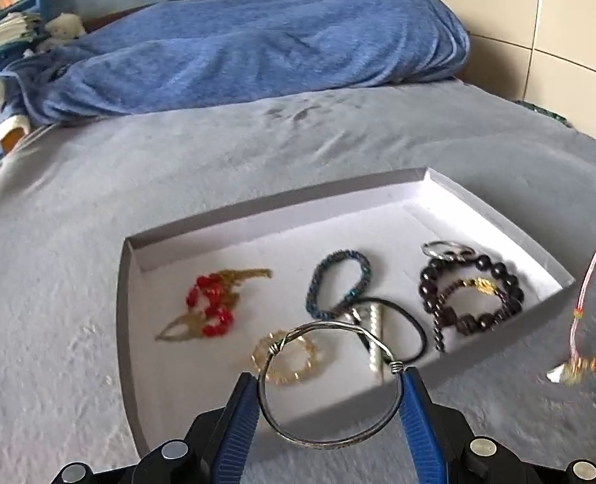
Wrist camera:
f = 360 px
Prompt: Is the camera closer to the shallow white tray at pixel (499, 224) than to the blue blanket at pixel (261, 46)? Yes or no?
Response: yes

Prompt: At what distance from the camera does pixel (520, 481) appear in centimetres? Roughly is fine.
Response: 5

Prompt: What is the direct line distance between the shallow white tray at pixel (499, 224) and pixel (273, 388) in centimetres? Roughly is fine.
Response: 23

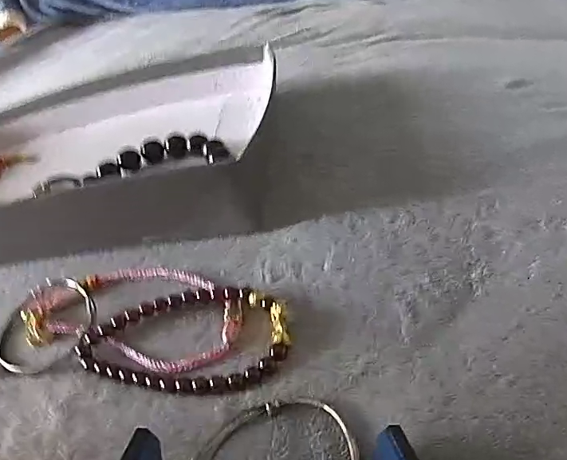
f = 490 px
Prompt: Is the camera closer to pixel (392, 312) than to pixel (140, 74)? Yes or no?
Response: yes

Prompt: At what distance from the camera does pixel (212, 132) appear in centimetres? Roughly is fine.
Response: 31

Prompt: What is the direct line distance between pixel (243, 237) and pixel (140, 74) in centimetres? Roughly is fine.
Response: 22

